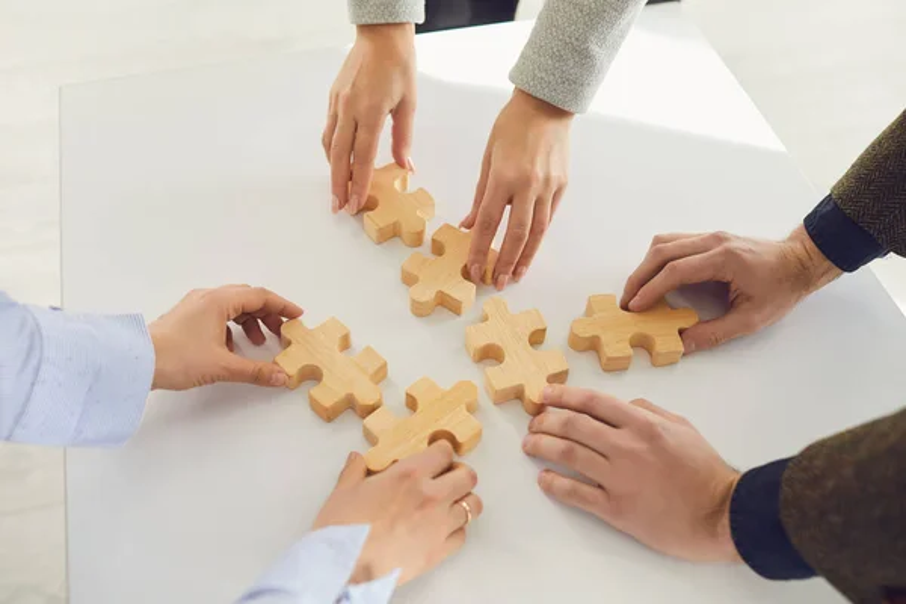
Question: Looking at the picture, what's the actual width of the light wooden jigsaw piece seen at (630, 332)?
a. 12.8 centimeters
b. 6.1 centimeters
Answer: b

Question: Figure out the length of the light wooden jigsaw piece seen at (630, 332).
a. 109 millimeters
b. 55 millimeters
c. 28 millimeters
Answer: a

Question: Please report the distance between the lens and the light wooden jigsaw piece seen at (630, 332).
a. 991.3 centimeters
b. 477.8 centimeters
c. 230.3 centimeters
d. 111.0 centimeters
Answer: d

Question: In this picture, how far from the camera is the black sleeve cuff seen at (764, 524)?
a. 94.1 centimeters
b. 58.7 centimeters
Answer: a

